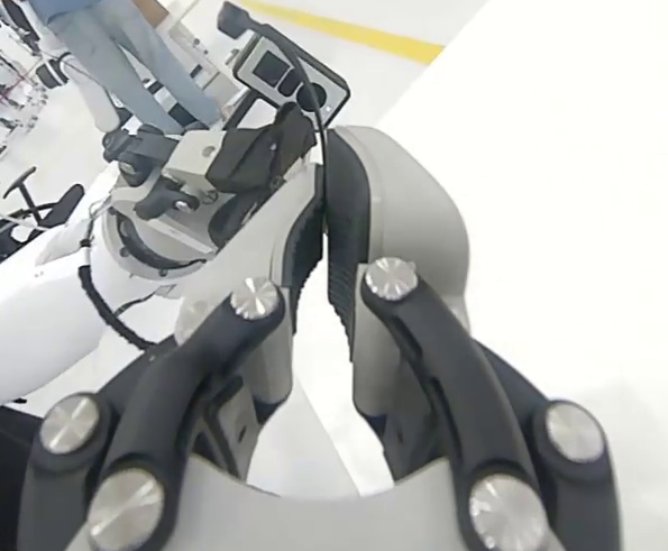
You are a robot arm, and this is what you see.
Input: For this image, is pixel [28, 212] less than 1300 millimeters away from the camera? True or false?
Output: false
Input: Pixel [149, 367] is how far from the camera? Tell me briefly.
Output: 83 millimeters.
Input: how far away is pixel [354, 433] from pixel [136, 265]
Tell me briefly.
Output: Looks like 258 millimeters.
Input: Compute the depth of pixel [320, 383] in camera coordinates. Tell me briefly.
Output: About 520 millimeters from the camera.
